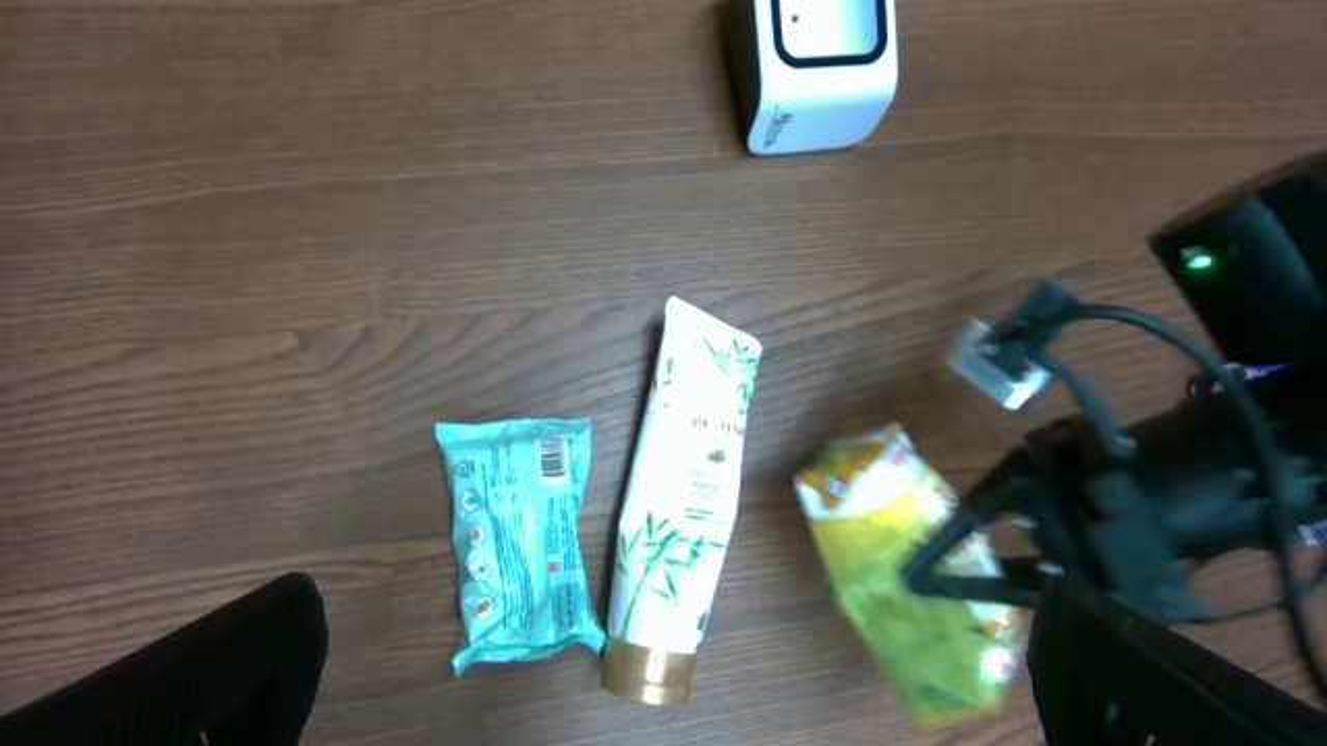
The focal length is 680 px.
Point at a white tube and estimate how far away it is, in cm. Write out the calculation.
Location: (679, 504)
Edge pixels: (637, 700), (720, 321)
Span in pixels = sqrt((720 - 637)^2 + (700 - 321)^2) = 388 px
True span ≈ 20.9 cm
Depth = focal length * true span / span in pixels = 680 * 20.9 / 388 = 36.6 cm
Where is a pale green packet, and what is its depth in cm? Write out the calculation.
Location: (519, 463)
Edge pixels: (512, 420), (529, 660)
Span in pixels = sqrt((529 - 512)^2 + (660 - 420)^2) = 241 px
True span ≈ 12.7 cm
Depth = focal length * true span / span in pixels = 680 * 12.7 / 241 = 35.8 cm
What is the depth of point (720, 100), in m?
0.453
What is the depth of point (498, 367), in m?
0.396
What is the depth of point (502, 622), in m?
0.346
